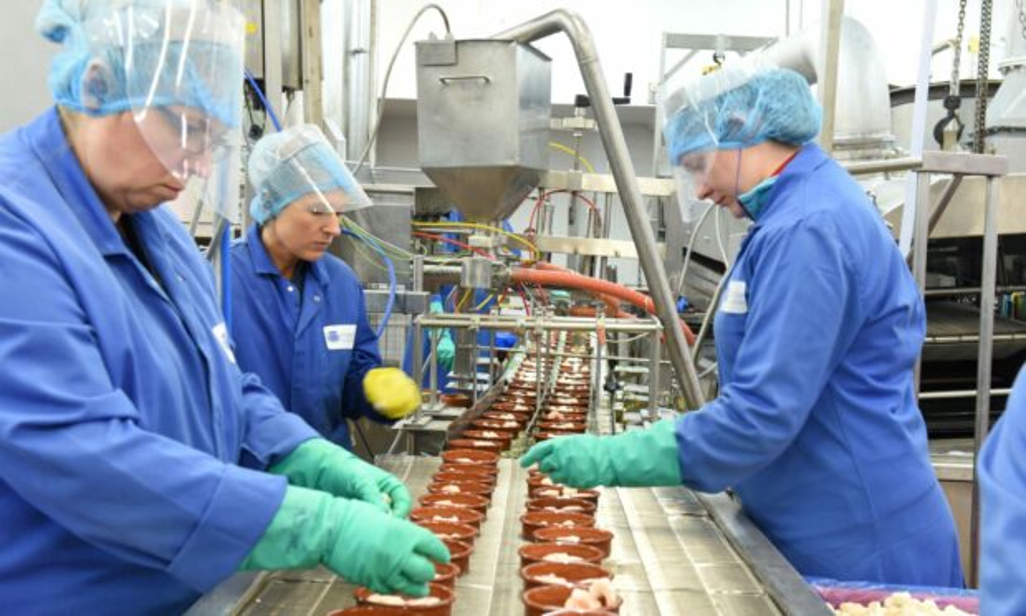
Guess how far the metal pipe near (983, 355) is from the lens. 2.62 meters
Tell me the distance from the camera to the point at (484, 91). 2.51 meters
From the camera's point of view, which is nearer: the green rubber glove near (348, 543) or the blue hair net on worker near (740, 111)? the green rubber glove
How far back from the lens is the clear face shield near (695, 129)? 2.28 meters
